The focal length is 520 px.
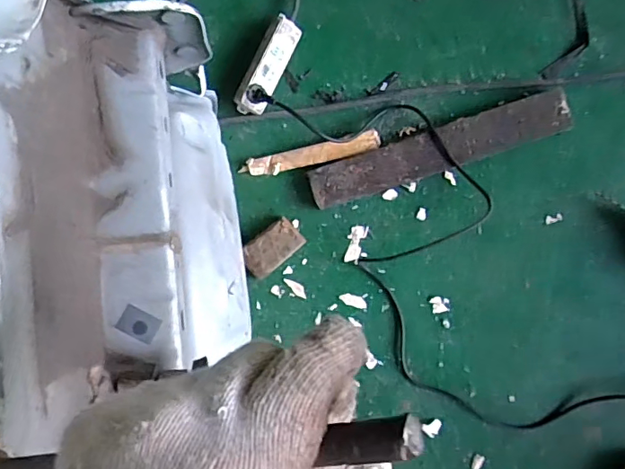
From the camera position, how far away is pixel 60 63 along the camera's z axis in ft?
1.428

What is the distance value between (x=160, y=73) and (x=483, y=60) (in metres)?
0.682

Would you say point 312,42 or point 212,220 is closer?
point 212,220

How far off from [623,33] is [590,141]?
0.723 ft

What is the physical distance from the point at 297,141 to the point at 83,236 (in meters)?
0.583

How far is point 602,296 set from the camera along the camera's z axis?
96.1cm

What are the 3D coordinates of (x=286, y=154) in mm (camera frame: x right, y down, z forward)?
(-49, -149, 975)

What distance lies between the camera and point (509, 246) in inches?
37.50

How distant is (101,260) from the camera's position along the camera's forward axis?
471 mm

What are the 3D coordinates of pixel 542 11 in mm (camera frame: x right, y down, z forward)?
(434, -420, 988)

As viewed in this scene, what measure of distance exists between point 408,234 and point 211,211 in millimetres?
426

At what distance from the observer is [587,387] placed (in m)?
0.921

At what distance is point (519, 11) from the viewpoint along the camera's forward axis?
38.96 inches

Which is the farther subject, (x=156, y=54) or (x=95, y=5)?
(x=156, y=54)

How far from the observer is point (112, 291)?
1.554 feet

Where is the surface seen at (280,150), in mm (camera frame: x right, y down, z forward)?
(-59, -156, 977)

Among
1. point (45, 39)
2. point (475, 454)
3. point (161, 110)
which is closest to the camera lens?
point (45, 39)

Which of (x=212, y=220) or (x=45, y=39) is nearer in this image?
(x=45, y=39)

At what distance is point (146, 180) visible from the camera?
485mm

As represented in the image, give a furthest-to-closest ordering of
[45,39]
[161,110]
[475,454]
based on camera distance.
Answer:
[475,454] > [161,110] > [45,39]

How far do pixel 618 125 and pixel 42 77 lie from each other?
93.5 cm

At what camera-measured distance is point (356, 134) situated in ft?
3.149

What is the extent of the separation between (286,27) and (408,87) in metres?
0.249
